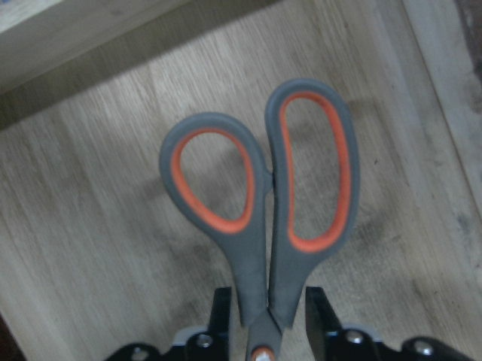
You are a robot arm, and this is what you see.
[request] Please give the three-axis offset from the jaws to the handle at pixel (291, 250). I need it in cm. A rough figure will do. Just the number. Positive means right and down and forward.
[reply] [1, -3, -2]
